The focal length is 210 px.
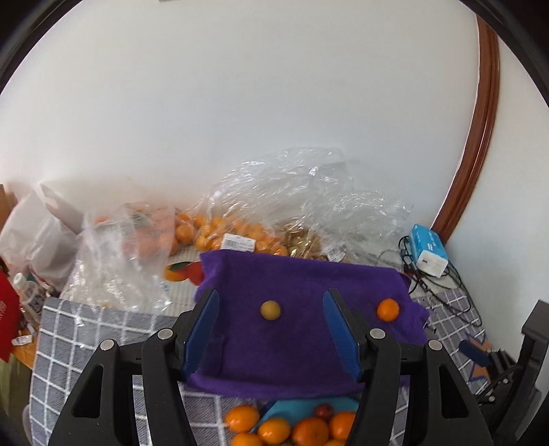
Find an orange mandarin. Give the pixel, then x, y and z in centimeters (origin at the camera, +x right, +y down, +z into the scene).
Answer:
[387, 309], at (18.7, 11.5, 28.7)

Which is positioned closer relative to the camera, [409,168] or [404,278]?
[404,278]

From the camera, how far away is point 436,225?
534 millimetres

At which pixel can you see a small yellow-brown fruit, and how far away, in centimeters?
[269,309], 26.9 centimeters

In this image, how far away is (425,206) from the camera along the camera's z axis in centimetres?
50.1

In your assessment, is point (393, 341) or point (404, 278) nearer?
point (393, 341)

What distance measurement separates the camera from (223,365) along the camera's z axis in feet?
0.70

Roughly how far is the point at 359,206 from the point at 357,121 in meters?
0.17

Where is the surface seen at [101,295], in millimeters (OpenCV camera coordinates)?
(-244, 82, 223)

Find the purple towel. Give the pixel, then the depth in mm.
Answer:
(308, 329), 274 mm

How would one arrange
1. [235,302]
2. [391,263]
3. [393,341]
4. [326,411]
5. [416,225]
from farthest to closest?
[416,225]
[391,263]
[235,302]
[326,411]
[393,341]

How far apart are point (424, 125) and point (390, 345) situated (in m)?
0.54

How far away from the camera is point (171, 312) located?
0.26 meters

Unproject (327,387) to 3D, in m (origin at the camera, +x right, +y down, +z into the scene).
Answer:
(0.062, 0.163, 0.183)

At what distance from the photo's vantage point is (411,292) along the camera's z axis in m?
0.36

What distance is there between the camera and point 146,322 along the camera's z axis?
229 mm

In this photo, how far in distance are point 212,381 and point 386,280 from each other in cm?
33.3

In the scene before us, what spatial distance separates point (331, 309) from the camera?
98 millimetres

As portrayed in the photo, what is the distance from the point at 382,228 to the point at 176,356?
18.07 inches

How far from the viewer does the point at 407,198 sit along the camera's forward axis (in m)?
0.47
